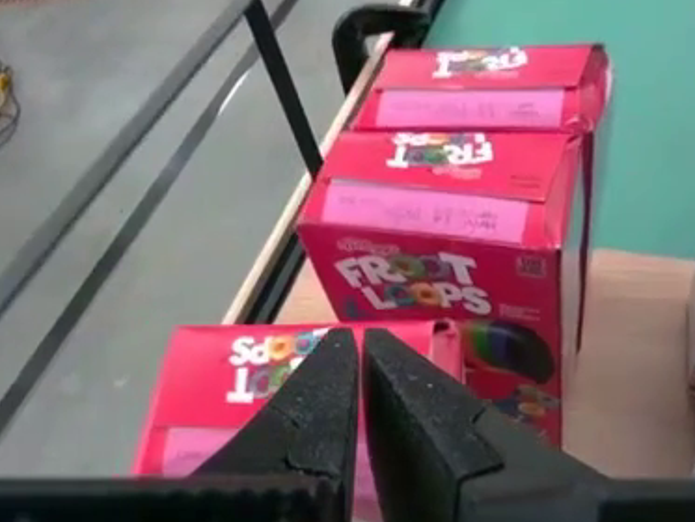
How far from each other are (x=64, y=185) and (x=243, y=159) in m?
0.67

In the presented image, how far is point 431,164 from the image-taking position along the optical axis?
0.534 feet

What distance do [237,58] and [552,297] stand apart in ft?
7.27

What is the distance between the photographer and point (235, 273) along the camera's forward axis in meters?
1.54

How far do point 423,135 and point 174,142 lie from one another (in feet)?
6.29

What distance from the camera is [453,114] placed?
17.7cm

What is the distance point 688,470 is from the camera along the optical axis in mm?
221

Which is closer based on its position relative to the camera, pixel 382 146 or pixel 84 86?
pixel 382 146

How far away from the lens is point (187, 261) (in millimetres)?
1614

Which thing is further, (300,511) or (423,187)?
(423,187)

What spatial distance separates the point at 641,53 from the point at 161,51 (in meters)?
2.31

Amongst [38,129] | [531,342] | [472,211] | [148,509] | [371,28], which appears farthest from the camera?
[38,129]

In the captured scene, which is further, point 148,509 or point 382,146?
point 382,146

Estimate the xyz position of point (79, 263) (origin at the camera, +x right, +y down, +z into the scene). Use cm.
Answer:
(-79.0, 0.8, 172.0)

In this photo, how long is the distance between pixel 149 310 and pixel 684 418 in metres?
1.46

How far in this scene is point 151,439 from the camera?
0.14 m

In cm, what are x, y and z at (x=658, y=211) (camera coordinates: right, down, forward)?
(16.8, -2.7, 33.8)

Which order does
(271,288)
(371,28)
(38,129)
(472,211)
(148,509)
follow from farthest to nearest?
(38,129) → (371,28) → (271,288) → (472,211) → (148,509)

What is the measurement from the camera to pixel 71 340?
1.55 meters

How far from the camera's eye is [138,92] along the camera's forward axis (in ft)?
7.34

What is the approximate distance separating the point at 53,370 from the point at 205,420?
5.127ft

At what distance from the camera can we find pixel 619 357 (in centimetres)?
25.3

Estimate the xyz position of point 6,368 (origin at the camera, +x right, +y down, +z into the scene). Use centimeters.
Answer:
(-90.6, 28.5, 154.0)
